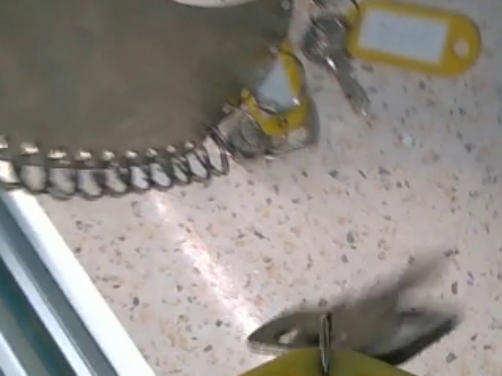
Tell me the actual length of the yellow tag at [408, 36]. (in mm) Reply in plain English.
Physically, the yellow tag at [408, 36] is about 46 mm in length.
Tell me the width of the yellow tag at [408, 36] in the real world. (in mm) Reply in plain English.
A grasp on the yellow tag at [408, 36] requires a jaw opening of about 23 mm.
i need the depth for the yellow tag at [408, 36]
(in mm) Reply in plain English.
The camera is separated from the yellow tag at [408, 36] by 217 mm.
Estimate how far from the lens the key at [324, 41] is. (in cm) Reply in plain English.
The distance from the camera to the key at [324, 41] is 22.5 cm.
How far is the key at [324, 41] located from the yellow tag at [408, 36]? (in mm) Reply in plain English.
As the crow flies, the key at [324, 41] to the yellow tag at [408, 36] is 30 mm.
